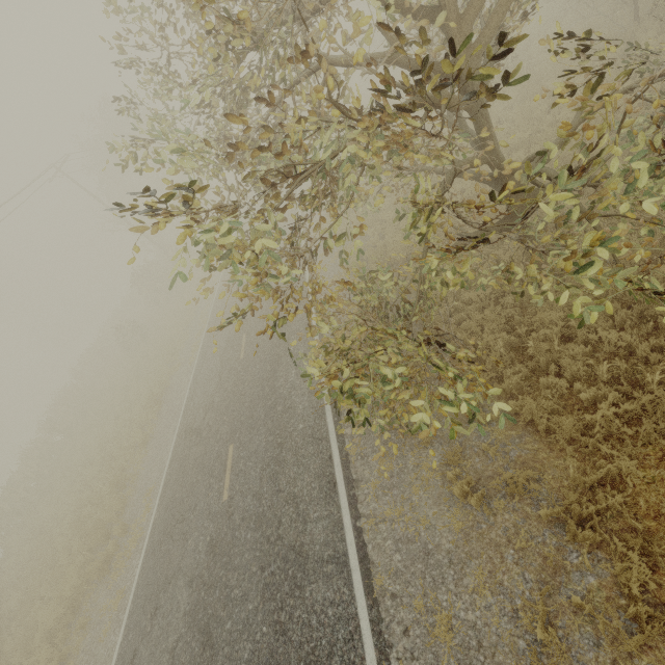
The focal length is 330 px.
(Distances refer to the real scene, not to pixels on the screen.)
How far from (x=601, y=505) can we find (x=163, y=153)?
22.7 ft

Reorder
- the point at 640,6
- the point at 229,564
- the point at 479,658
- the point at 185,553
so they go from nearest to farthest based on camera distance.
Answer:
the point at 479,658, the point at 229,564, the point at 185,553, the point at 640,6

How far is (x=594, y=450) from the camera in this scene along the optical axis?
17.5 feet

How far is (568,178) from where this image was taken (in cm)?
319

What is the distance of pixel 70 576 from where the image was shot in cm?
1107

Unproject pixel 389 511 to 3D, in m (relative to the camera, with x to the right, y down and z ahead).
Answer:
(1.09, 3.44, 6.39)

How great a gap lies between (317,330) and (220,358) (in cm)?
1151

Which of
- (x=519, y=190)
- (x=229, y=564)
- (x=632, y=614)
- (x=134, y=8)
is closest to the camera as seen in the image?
(x=519, y=190)

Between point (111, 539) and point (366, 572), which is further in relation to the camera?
point (111, 539)

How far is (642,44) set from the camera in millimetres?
10000

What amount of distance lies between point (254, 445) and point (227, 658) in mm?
4527

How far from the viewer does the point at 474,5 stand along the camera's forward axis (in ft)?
14.4

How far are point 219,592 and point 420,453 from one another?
5.47 m

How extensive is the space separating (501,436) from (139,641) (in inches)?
383

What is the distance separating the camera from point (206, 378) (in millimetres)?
14703

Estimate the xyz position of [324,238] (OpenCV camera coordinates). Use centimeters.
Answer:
(-11, -136, 481)

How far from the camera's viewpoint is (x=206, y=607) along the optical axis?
7.39 m

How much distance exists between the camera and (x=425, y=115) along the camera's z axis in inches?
177

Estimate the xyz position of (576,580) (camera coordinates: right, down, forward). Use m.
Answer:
(3.28, 3.34, 4.48)

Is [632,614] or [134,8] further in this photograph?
[134,8]

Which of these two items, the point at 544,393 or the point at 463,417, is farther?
the point at 463,417
